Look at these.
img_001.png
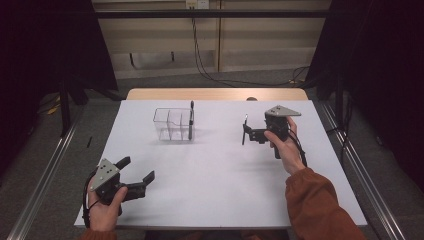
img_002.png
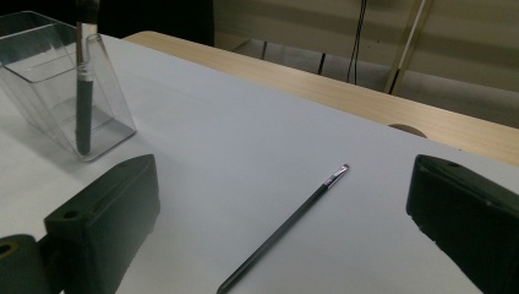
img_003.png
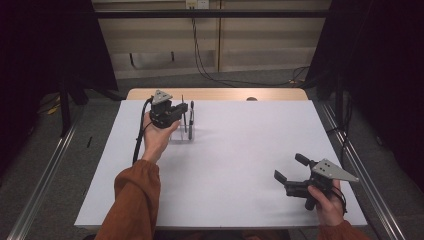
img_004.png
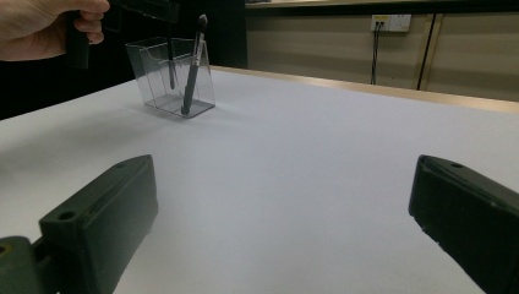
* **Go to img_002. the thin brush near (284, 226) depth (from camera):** 193 mm.
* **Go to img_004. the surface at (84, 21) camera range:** 312 mm.
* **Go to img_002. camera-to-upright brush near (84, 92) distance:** 217 mm.
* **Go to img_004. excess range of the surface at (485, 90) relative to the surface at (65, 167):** 912 mm.
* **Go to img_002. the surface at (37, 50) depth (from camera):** 243 mm.
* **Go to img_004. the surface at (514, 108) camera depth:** 378 mm.
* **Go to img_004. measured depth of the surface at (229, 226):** 212 mm.
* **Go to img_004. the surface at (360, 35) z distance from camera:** 1374 mm.
